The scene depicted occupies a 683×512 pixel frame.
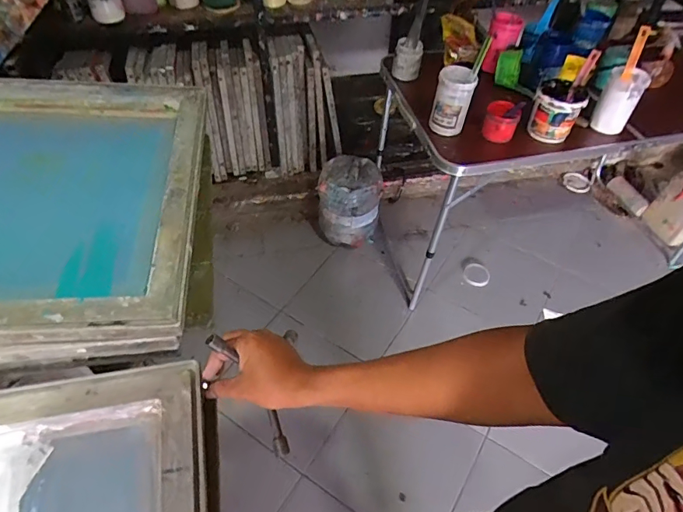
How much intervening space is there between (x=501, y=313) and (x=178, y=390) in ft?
5.119

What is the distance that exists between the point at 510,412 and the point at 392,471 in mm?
1033

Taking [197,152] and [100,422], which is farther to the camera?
[197,152]

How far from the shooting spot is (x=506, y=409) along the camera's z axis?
405 mm

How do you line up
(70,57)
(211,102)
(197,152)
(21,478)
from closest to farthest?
(21,478)
(197,152)
(70,57)
(211,102)

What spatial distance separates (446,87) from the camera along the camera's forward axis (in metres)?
1.133

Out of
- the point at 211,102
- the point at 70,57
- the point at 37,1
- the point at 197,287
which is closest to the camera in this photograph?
the point at 197,287

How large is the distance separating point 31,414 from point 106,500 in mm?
116

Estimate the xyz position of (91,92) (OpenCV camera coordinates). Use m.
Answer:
(-0.404, -0.263, 0.741)

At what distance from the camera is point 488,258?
1.857 meters

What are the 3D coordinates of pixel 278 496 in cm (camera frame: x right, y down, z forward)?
(-17.2, 66.0, 126.2)

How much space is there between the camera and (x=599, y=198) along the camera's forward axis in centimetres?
206.5

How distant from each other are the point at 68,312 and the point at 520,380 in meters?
0.450

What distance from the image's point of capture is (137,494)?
17.87 inches

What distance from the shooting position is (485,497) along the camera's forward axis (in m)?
1.006

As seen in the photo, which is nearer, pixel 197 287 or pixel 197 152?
pixel 197 287

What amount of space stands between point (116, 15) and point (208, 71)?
0.307 m

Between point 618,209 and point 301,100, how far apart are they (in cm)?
145.1

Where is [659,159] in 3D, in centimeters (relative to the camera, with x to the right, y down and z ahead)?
(152.5, -46.1, 220.0)

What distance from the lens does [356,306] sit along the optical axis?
6.062 feet

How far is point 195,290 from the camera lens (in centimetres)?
58.9

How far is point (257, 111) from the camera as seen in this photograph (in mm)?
1752

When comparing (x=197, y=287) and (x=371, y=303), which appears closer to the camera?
(x=197, y=287)
